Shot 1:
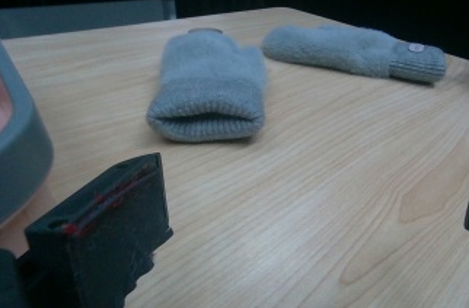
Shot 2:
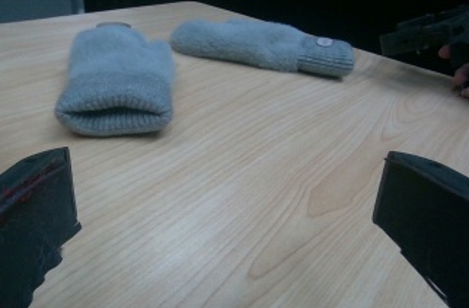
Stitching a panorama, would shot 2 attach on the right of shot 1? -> yes
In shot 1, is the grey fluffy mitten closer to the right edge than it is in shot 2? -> yes
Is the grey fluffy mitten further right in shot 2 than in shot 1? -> no
